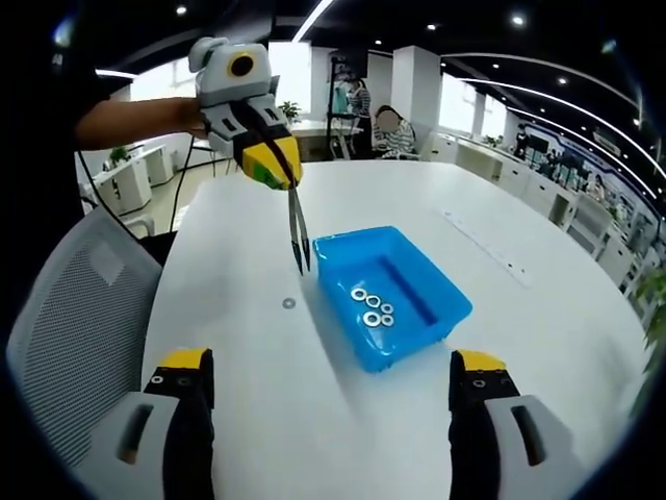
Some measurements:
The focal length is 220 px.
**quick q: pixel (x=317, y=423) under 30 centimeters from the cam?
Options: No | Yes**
Yes

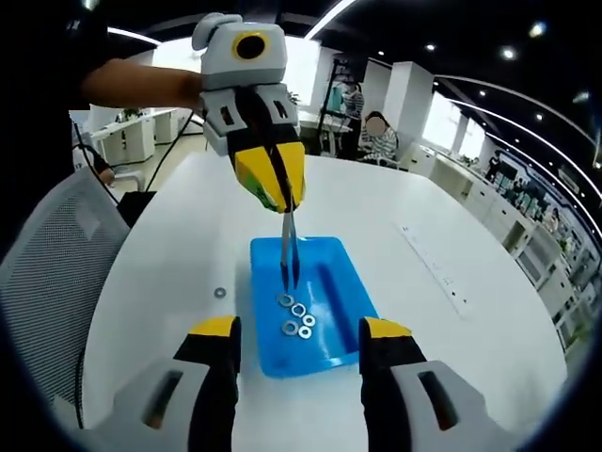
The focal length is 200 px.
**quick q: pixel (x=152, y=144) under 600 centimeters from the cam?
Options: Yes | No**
Yes

